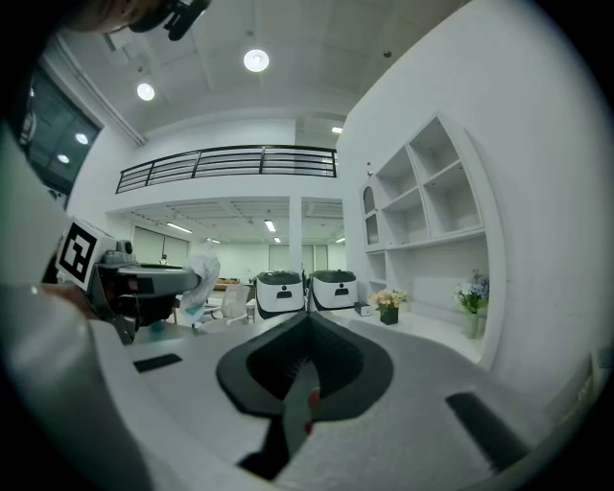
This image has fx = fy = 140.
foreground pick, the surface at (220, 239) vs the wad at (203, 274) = the wad at (203, 274)
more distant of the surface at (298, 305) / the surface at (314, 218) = the surface at (314, 218)
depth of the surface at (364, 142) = 1.68m
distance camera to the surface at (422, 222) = 0.92m
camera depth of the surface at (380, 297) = 0.77m
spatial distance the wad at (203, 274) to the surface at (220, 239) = 6.35m
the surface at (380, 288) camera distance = 1.23m
